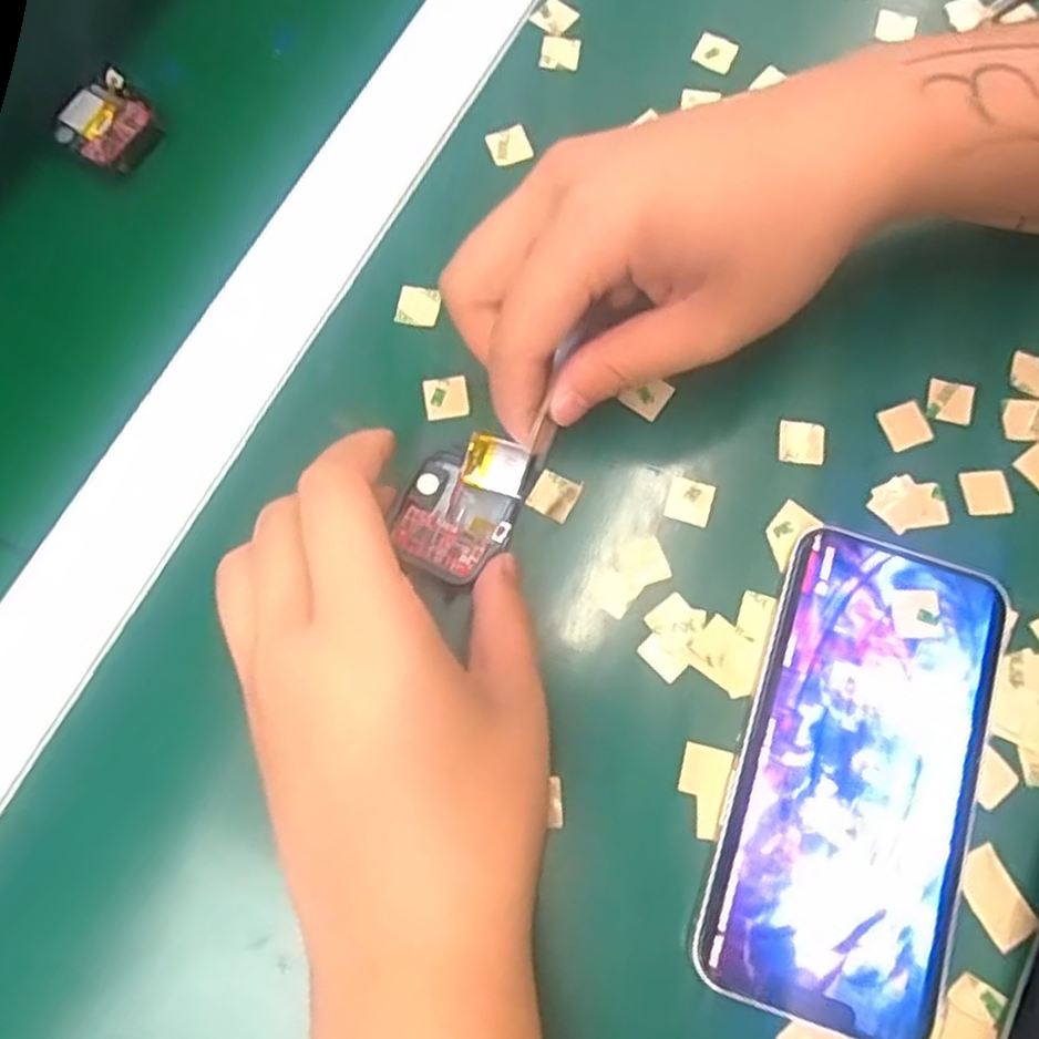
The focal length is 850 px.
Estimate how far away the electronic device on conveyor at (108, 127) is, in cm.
33.5
